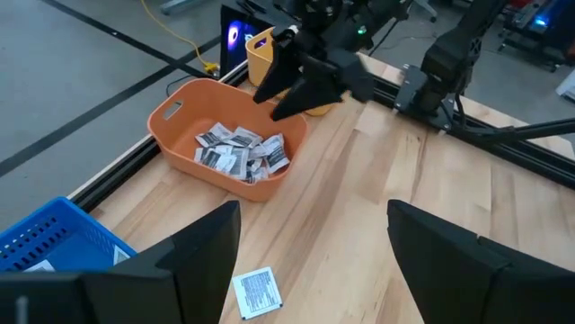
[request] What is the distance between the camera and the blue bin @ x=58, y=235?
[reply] The blue bin @ x=58, y=235 sits about 33 centimeters away.
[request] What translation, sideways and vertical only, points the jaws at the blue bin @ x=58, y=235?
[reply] I'd say 28 centimeters to the left and 13 centimeters down.
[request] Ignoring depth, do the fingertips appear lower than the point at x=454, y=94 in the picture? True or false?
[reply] True.
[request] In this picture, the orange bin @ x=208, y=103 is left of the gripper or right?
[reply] It's left for the orange bin @ x=208, y=103.
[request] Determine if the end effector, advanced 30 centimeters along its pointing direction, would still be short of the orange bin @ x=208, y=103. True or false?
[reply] True
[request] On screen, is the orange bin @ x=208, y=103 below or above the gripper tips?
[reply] In the picture, the orange bin @ x=208, y=103 is above the gripper tips.
